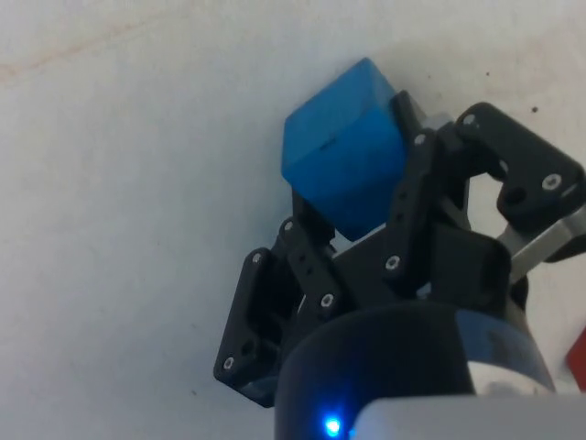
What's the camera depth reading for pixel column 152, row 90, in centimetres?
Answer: 26.7
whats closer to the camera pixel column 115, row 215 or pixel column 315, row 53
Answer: pixel column 315, row 53
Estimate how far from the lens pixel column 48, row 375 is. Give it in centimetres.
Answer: 39.7
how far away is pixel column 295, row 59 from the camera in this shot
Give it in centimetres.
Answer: 25.6
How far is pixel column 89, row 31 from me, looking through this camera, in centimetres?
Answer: 25.1
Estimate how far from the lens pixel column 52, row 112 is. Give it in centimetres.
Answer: 27.5
